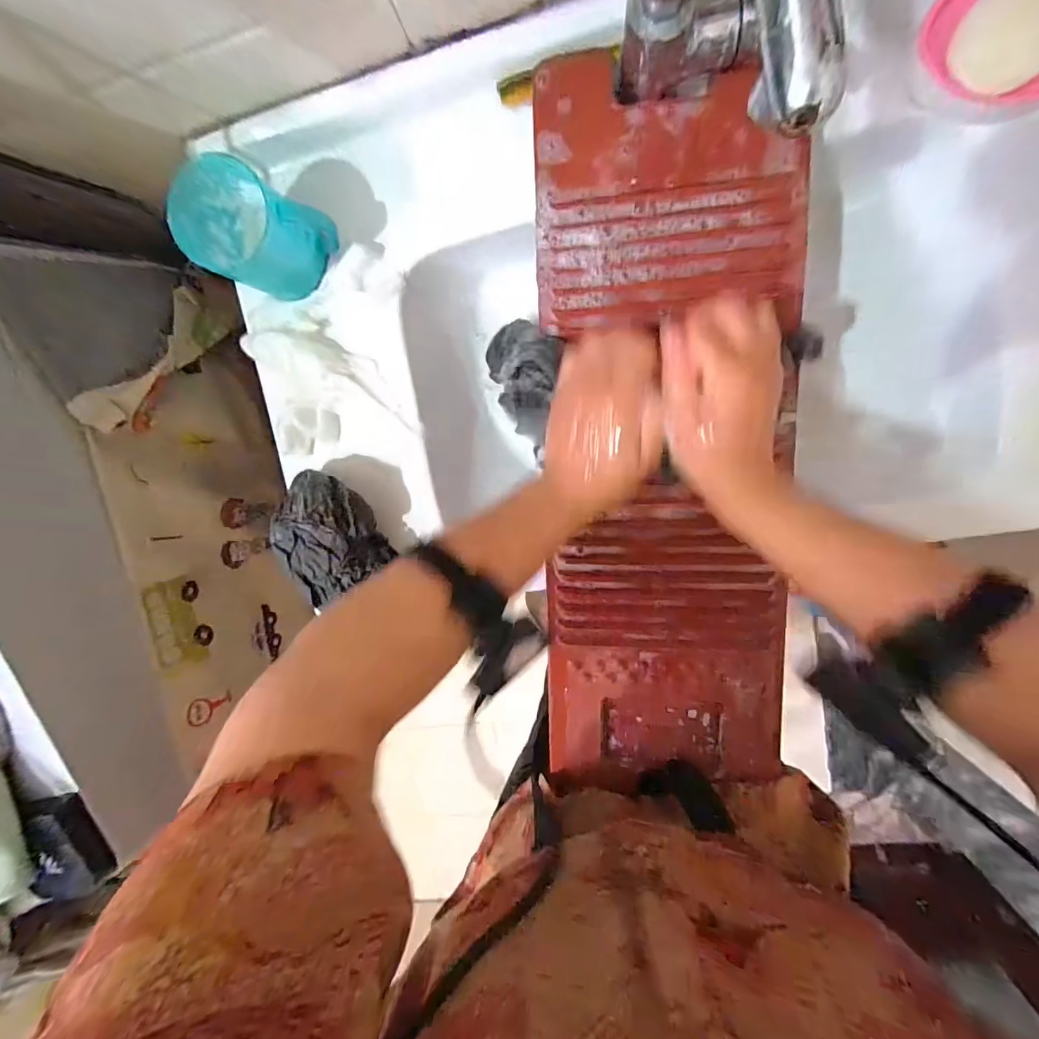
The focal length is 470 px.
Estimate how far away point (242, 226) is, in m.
0.353
